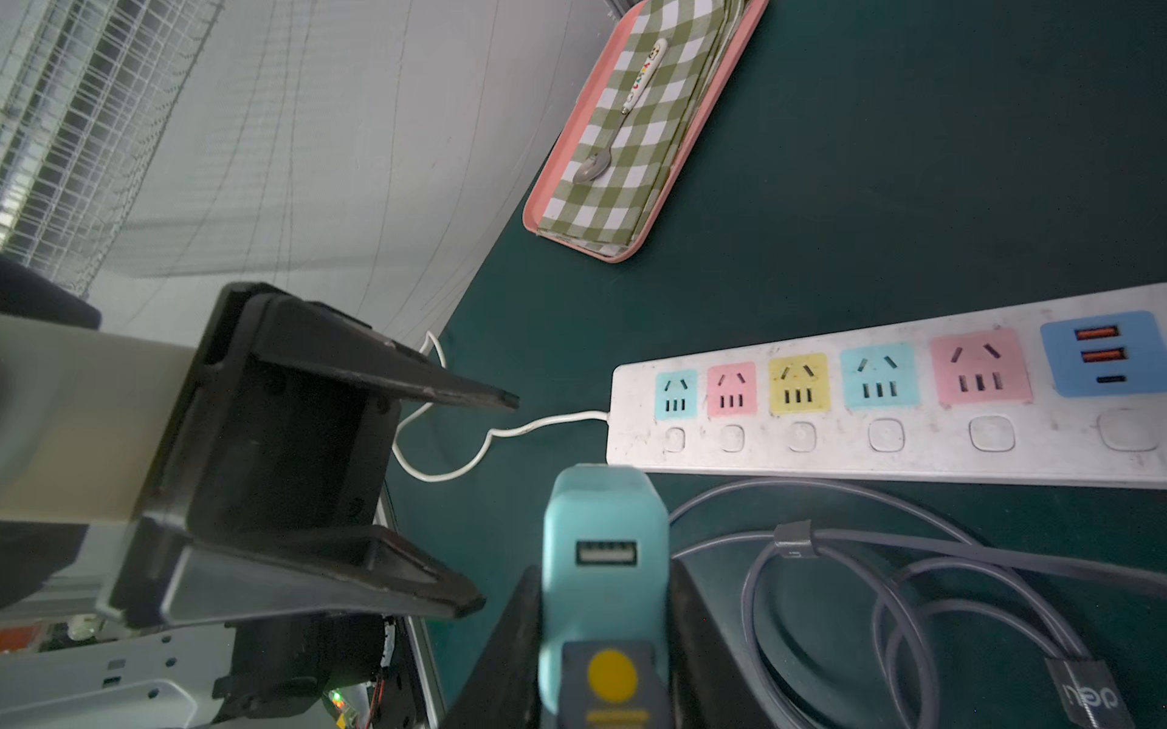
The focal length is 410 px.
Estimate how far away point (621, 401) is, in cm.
33.2
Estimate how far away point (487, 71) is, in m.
0.55
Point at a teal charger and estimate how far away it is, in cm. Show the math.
Pixel: (605, 517)
Opposite edges: (542, 589), (666, 590)
Apparent span = sqrt((666 - 542)^2 + (590 - 589)^2) = 124 px
Physical span ≈ 2.4 cm
Distance from the camera = focal length * physical span / apparent span = 410 * 2.4 / 124 = 7.9 cm
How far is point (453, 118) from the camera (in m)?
0.55
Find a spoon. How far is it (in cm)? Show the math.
Pixel: (597, 163)
Opposite edges: (584, 182), (668, 46)
Apparent span = sqrt((668 - 584)^2 + (182 - 46)^2) = 160 px
Physical span ≈ 17.6 cm
Distance from the camera = focal length * physical span / apparent span = 410 * 17.6 / 160 = 45.1 cm
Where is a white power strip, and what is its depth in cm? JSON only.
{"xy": [1018, 393], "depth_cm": 19.5}
